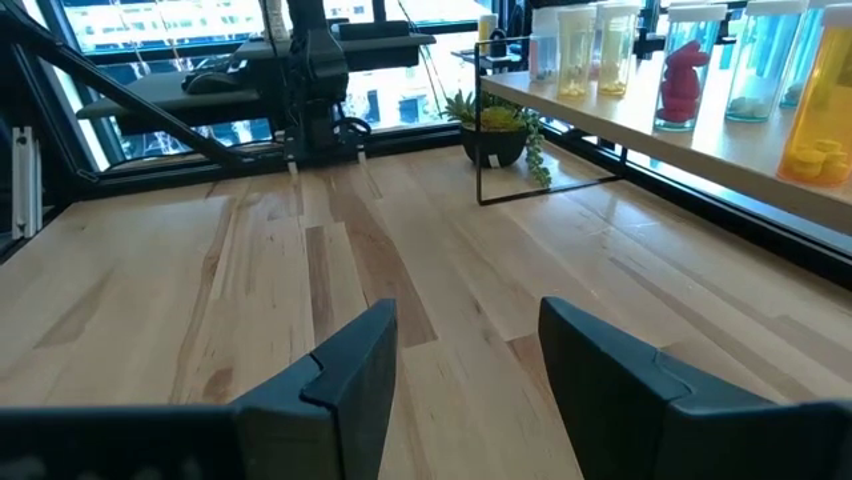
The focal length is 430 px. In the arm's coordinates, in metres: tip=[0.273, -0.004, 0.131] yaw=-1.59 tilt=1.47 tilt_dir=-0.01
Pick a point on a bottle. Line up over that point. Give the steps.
Bottle: at (815, 160)
Where the gripper would land: below the image
Gap right in the image ≈ 0.139 m
Gap up in the image ≈ 0.075 m
Image right, in the arm's axes = (cos(yaw), sin(yaw)) = (cos(-1.59), sin(-1.59)) = (-0.019, -1.000)
Image up, in the arm's axes = (-sin(yaw), cos(yaw)) = (1.000, -0.019)
Move = gap right × image right + gap up × image up = 0.139 × (-0.019, -1.000) + 0.075 × (1.000, -0.019) = (0.072, -0.140) m
Goal = tip + move = (0.273, -0.004) + (0.072, -0.140) = (0.345, -0.144) m
Length of the move = √(0.072² + (-0.140)²) = 0.157 m
Lined up already (within 0.02 m)? 0.157 ≥ 0.02, so no
